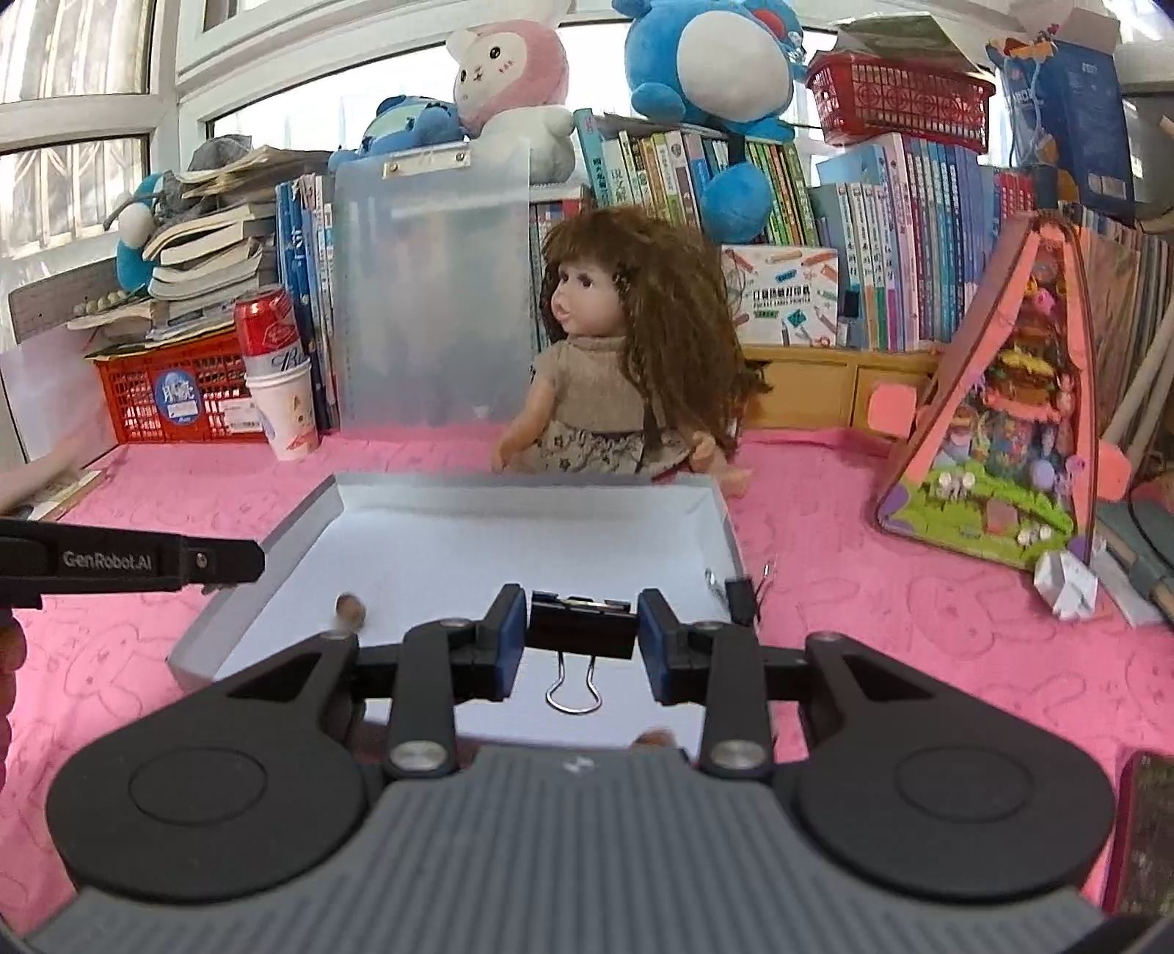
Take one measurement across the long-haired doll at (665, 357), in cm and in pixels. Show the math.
Physical size ~ 18.4 cm
Endpoints: (550, 336), (755, 374)
Size in the image = sqrt((755 - 550)**2 + (374 - 336)**2) = 208 px
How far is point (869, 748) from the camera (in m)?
0.05
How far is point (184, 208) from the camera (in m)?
0.55
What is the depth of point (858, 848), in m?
0.04
